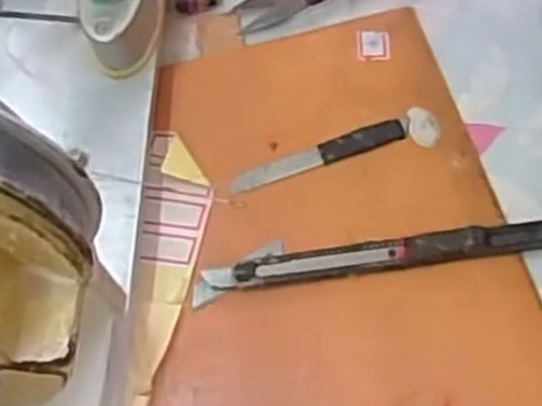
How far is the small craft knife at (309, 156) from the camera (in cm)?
35.3
